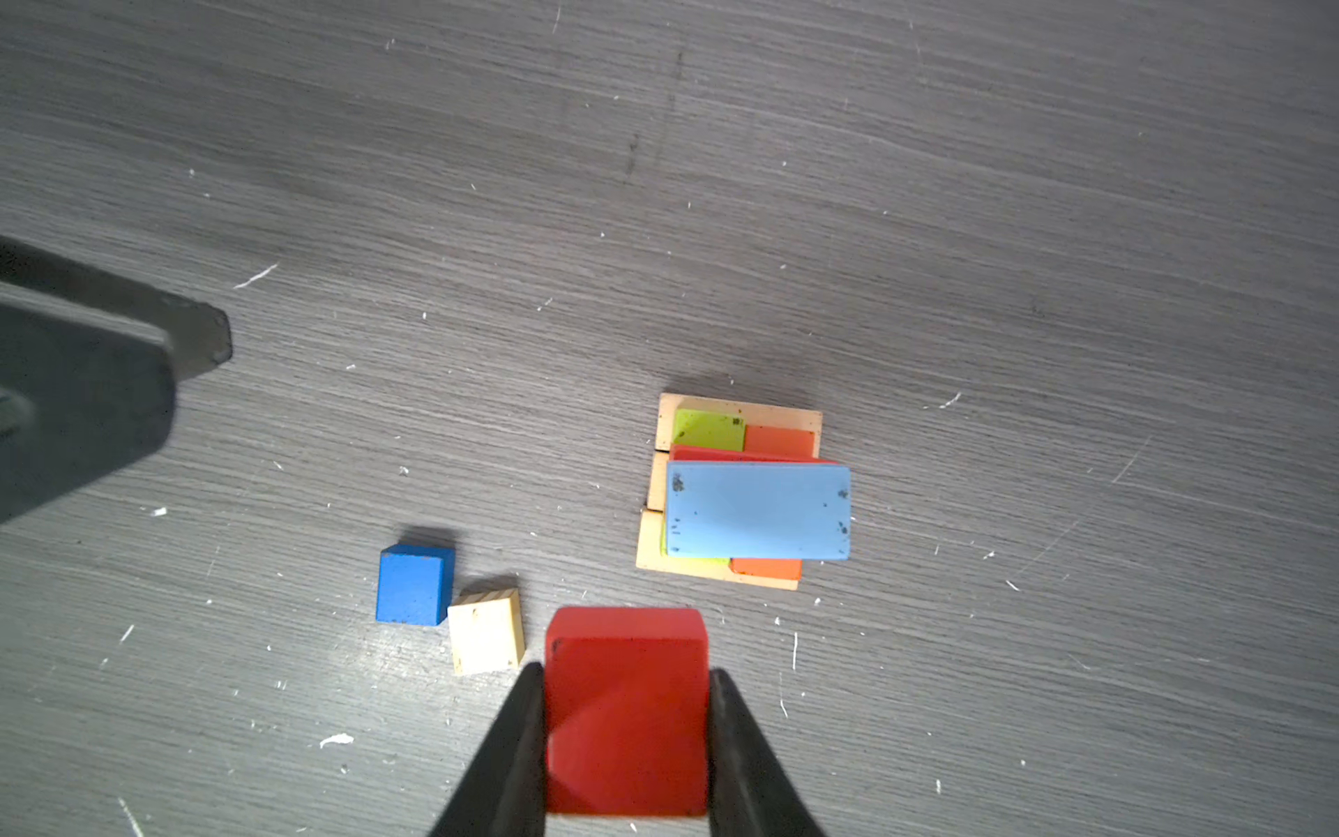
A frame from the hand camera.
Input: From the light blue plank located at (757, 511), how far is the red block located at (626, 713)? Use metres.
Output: Roughly 0.084 metres
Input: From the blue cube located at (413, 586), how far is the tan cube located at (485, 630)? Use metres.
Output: Roughly 0.037 metres
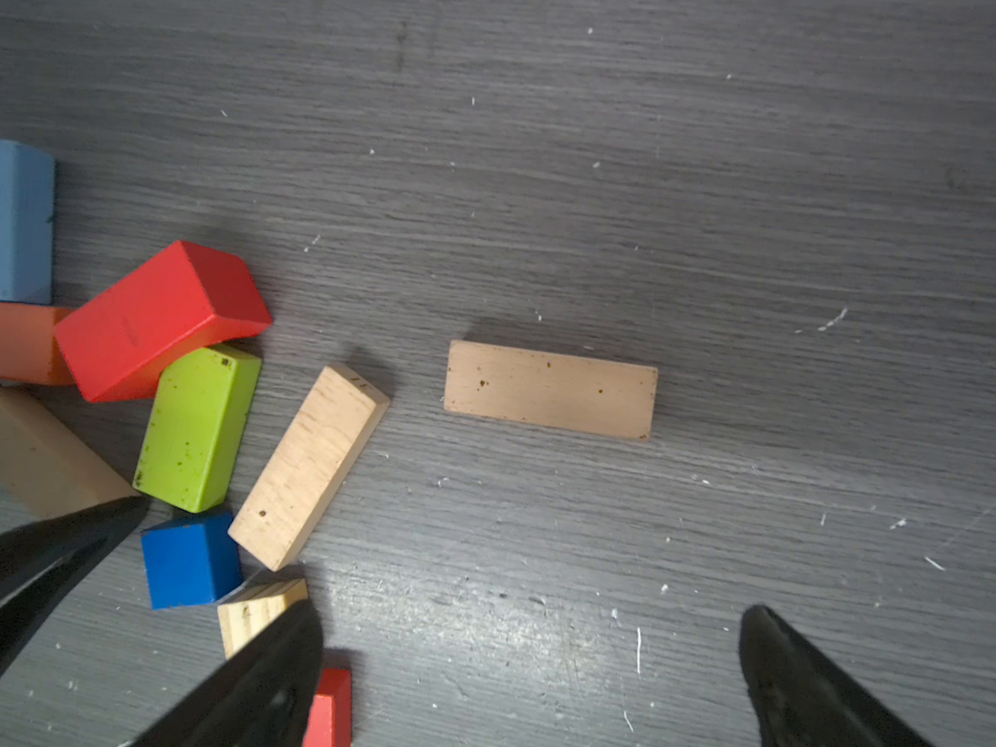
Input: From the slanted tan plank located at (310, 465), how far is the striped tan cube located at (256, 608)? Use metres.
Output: Roughly 0.057 metres
